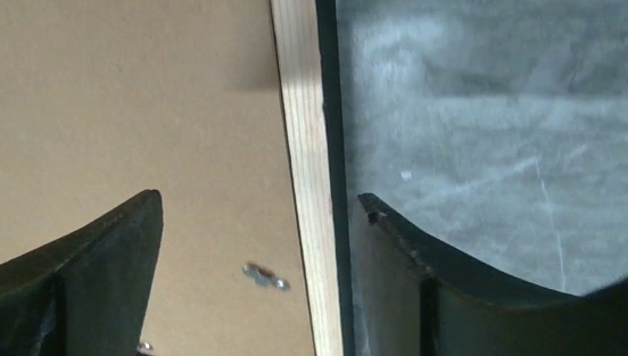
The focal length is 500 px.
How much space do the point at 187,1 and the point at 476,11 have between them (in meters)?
0.10

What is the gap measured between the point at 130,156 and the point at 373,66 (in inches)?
5.21

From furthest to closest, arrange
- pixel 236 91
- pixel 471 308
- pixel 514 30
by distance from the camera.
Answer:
pixel 236 91 > pixel 514 30 > pixel 471 308

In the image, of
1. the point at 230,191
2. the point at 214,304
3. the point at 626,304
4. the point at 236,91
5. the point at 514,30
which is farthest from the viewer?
the point at 214,304

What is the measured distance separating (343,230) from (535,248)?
2.95 inches

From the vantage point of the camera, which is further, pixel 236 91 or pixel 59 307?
pixel 236 91

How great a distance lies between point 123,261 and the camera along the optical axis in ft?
0.37

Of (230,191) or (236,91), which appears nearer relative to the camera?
(236,91)

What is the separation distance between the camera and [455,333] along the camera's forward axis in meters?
0.07

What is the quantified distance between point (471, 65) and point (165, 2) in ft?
0.37

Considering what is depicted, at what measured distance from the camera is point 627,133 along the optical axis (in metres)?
0.16

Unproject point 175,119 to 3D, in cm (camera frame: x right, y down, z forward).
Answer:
(-6.1, -2.6, 21.3)

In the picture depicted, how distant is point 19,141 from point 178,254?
0.11 metres

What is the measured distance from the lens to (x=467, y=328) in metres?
0.07

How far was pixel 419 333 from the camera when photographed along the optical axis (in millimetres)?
86

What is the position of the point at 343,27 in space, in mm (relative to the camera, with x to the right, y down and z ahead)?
(10, -51, 165)

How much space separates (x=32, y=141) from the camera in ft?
0.83

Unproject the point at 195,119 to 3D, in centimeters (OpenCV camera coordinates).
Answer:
(-5.2, -2.5, 21.0)

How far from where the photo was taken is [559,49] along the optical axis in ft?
0.49

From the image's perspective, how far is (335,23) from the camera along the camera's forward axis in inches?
6.47

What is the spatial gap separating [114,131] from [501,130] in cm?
17.0

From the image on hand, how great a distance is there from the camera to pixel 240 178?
22.2cm

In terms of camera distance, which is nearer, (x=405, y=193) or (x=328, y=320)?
(x=405, y=193)
